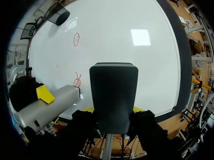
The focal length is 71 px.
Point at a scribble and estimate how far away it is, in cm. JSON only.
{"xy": [77, 81], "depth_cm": 20.6}
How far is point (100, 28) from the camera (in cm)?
16.6
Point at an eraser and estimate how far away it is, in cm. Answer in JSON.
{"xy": [114, 94], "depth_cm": 7.6}
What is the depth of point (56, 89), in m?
0.225
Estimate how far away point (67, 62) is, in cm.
19.7
